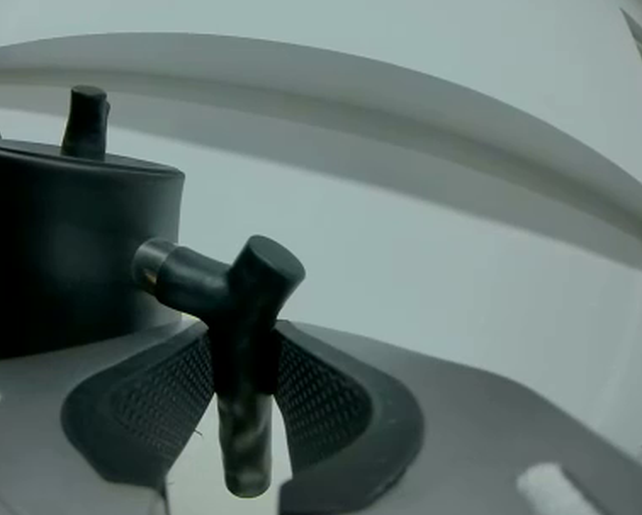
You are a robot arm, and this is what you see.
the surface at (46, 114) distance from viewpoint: 14.5 in
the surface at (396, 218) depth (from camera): 19.9 in
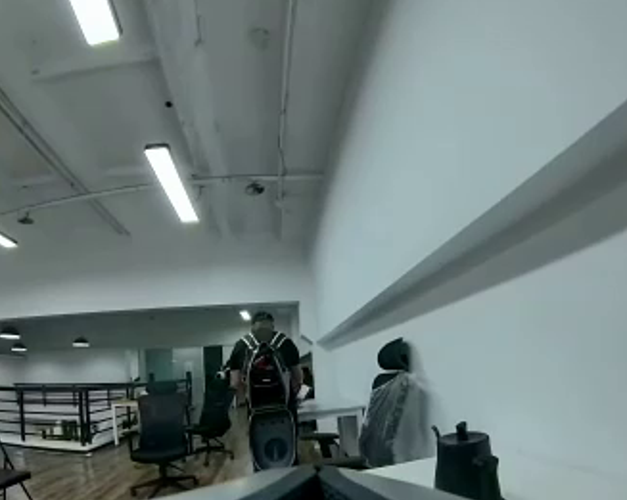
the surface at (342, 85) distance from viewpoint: 93.9 in
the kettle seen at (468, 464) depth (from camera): 15.2 in
